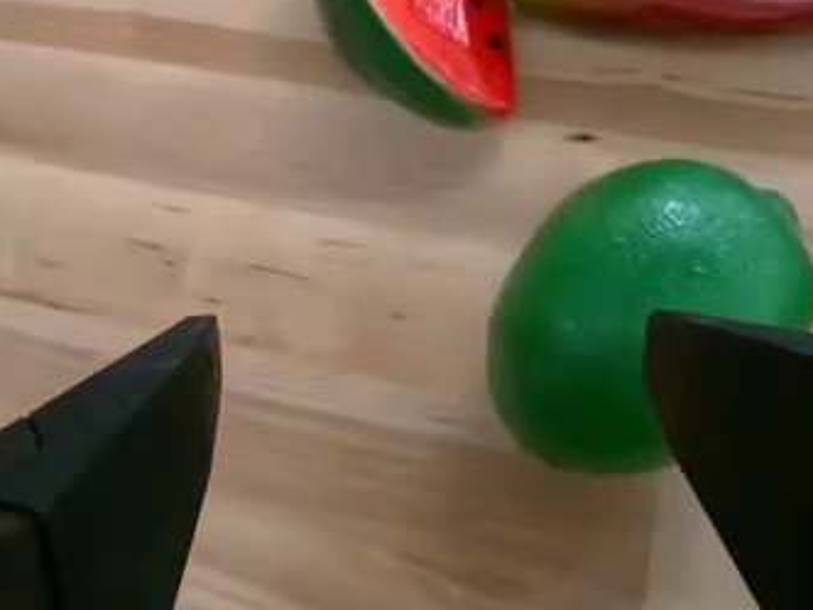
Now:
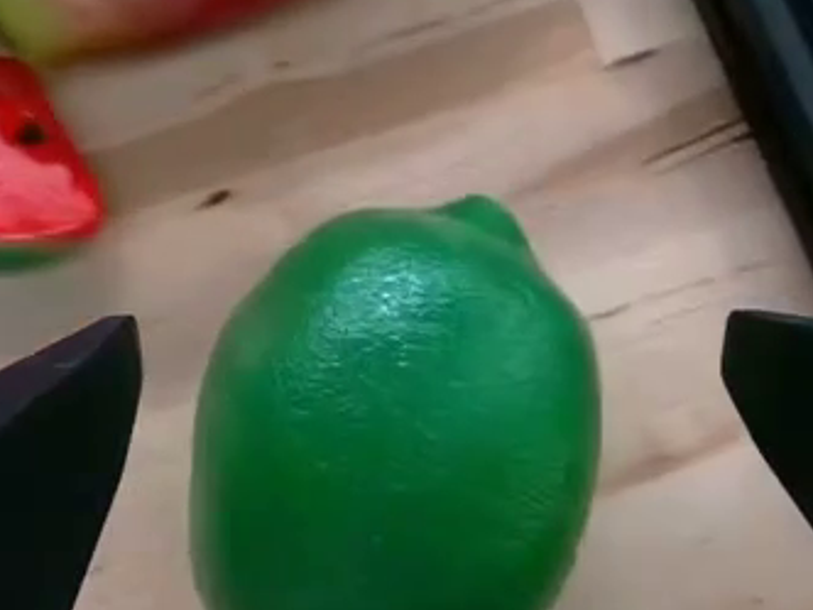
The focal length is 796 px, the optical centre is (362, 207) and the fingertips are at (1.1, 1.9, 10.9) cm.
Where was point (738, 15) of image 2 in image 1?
out of view
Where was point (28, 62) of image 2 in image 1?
[510, 1]
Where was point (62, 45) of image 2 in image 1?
out of view
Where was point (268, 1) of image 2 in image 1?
[686, 26]
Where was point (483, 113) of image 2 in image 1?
[797, 170]
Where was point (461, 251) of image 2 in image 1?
[753, 201]
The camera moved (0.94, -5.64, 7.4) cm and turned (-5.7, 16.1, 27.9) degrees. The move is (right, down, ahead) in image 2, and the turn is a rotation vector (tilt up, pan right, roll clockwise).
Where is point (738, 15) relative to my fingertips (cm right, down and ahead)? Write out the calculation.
In image 1: out of view, so can't triangulate
Estimated depth ≈ 17.8 cm
Right of the camera = (x − centre x) × depth / focal length = (738 − 362) × 17.8 / 796 = 8.4 cm
Down from the camera = (y − centre y) × depth / focal length = (15 − 207) × 17.8 / 796 = -4.3 cm
From the fingertips = (right, down, depth) − fingertips = (8.4, -4.3, 17.8) − (1.1, 1.9, 10.9) = (7.3, -6.2, 6.9) cm
Would closing now pinch that exact spot? no
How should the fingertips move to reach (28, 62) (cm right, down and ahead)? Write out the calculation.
In image 1: (510, 1)
Lens distortion: small
Corrected for the turn = (510, 1) rotated by (5.7, -16.1, -27.9) degrees = (156, -78)
Shift in y = -78 − 62 = -140 px
Pixels from centre = -78 − 207 = -285 px
Depth = (focal length × move down − pixels from centre × move ahead) / shift = (796 × (-5.64) − (-285) × 7.4) / (-140) = (-4489.44 − (-2109)) / (-140) = -2380.44 / (-140) = 17.0 cm
Right of the camera = (x − centre x) × depth / focal length = (28 − 362) × 17.0 / 796 = -7.1 cm
Down from the camera = (y − centre y) × depth / focal length = (62 − 207) × 17.0 / 796 = -3.1 cm
From the fingertips = (right, down, depth) − fingertips = (-7.1, -3.1, 17.0) − (1.1, 1.9, 10.9) = (-8.2, -5.0, 6.1) cm
Would closing now pinch that exact spot? no
